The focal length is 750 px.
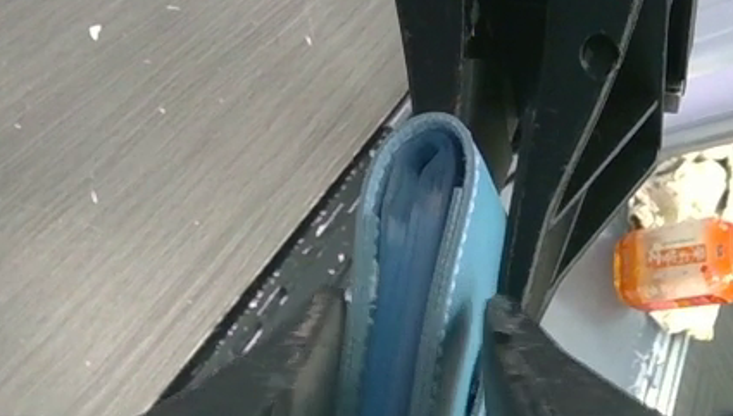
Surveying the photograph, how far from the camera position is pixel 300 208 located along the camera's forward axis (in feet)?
1.900

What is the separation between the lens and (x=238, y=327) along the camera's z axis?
51.8cm

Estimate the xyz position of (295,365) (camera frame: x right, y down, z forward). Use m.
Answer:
(-0.009, 0.021, 0.101)

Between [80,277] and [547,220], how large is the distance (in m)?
0.346

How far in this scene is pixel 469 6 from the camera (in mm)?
171

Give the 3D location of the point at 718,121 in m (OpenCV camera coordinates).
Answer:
(0.443, -0.109, 0.905)

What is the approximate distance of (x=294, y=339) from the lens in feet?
0.366

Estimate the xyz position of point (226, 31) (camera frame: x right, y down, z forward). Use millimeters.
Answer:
(-102, -129, 557)

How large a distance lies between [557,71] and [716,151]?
95.5 centimetres

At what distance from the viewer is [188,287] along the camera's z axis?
1.627ft

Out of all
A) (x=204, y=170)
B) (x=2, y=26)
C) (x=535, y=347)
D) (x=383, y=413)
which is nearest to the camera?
(x=535, y=347)

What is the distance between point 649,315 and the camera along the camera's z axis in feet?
3.225

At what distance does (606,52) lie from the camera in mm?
160

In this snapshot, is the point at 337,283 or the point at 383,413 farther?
the point at 337,283

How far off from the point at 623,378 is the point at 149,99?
675mm

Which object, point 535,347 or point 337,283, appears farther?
point 337,283

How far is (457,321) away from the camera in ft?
0.483

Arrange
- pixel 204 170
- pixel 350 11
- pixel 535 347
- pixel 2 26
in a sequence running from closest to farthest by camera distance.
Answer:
pixel 535 347 < pixel 2 26 < pixel 204 170 < pixel 350 11

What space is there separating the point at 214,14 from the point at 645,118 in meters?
0.423

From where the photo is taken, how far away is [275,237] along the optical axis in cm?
55.5

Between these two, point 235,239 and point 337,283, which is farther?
point 337,283

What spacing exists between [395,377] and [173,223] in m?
0.382
